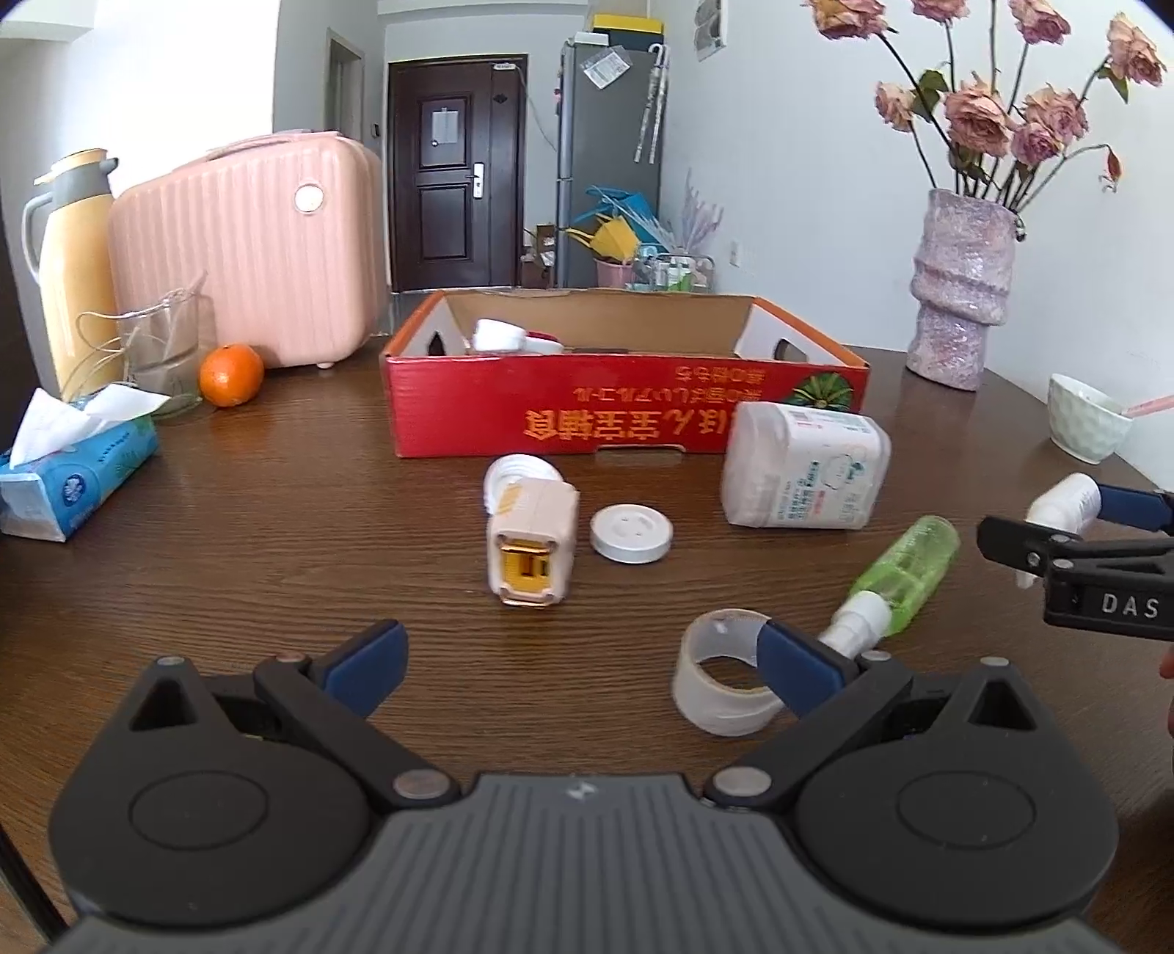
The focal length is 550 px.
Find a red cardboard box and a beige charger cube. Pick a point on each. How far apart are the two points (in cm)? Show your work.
Red cardboard box: at (650, 369), depth ~ 32.6 cm
Beige charger cube: at (536, 518), depth ~ 22.8 cm
Difference across the image ~ 10.4 cm
Depth difference = 32.6 - 22.8 = 9.8 cm
Straight-line distance = sqrt(difference across the image**2 + depth difference**2) = sqrt(10.4**2 + 9.8**2) = 14.3 cm
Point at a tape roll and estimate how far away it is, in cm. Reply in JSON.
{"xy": [723, 634], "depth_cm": 20.3}
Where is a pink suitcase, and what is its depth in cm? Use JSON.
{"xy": [279, 216], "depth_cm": 40.4}
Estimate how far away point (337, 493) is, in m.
0.312
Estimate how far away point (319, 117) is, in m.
2.401
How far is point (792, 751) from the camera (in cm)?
6.6
